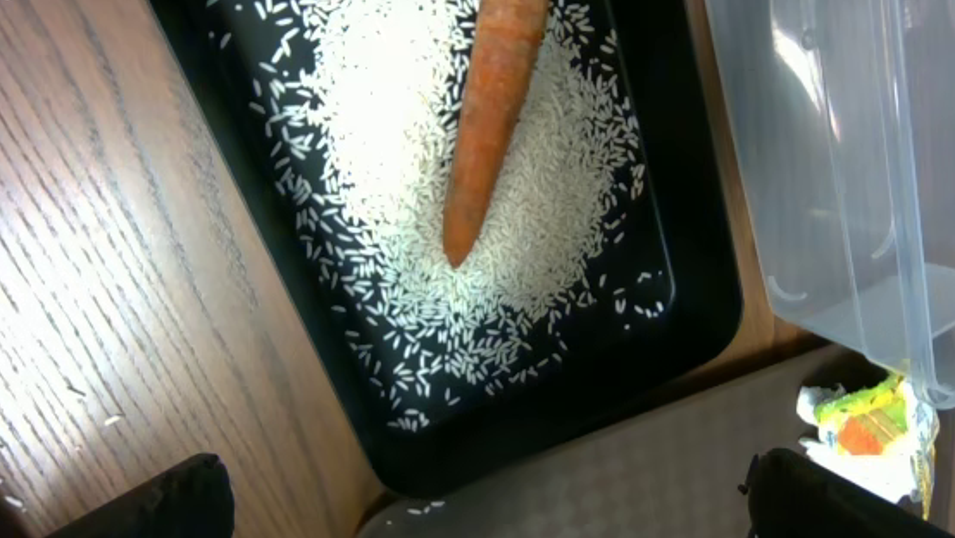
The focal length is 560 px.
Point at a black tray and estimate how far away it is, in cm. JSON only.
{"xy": [633, 352], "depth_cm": 29.6}
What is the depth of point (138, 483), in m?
0.246
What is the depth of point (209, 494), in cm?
9.0
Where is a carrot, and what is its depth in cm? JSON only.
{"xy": [511, 21], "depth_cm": 21.5}
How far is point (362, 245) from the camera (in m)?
0.246
